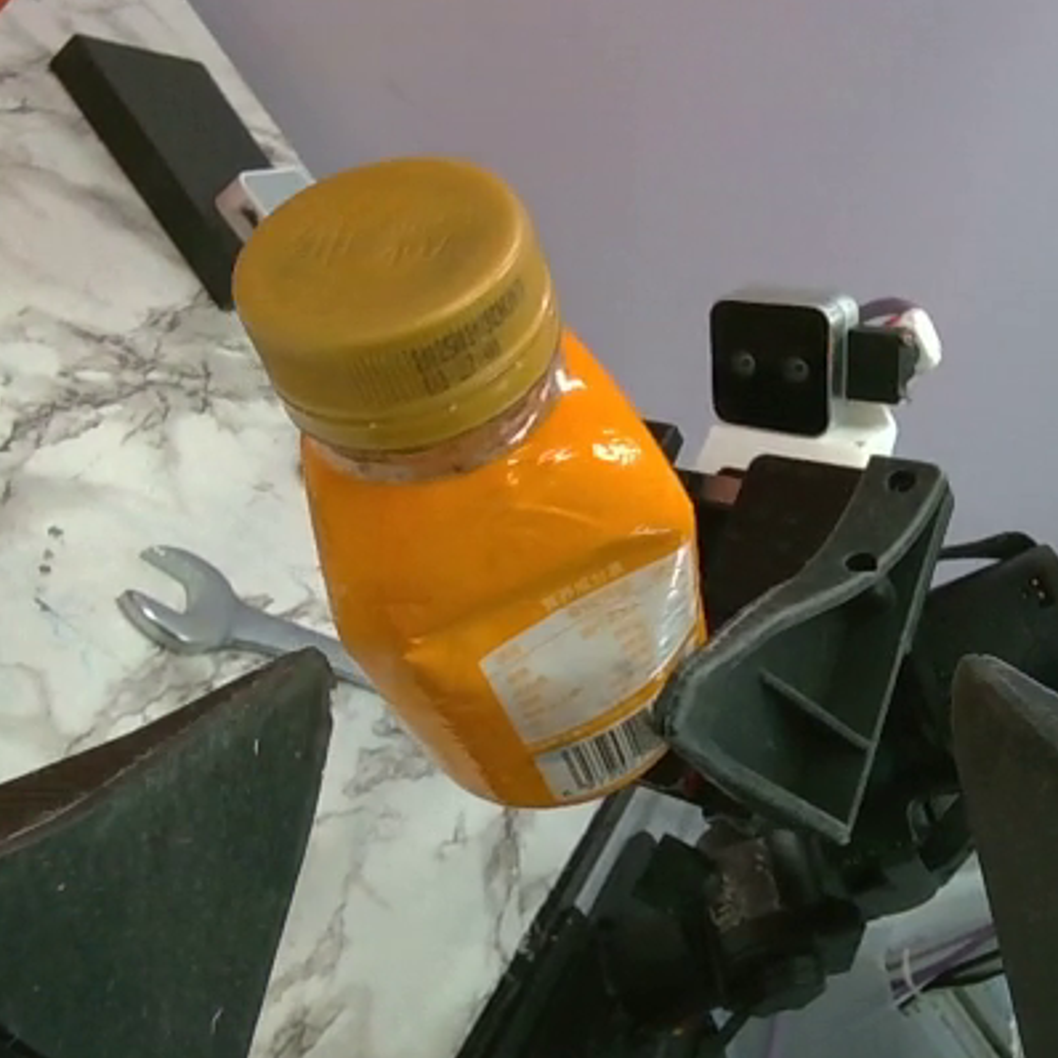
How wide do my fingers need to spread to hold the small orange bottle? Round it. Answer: Best guess: 6 cm.
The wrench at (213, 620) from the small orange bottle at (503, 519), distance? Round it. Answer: It's about 34 cm.
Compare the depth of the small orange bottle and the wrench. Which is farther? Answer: I think the wrench.
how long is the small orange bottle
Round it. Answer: Maybe 12 cm.
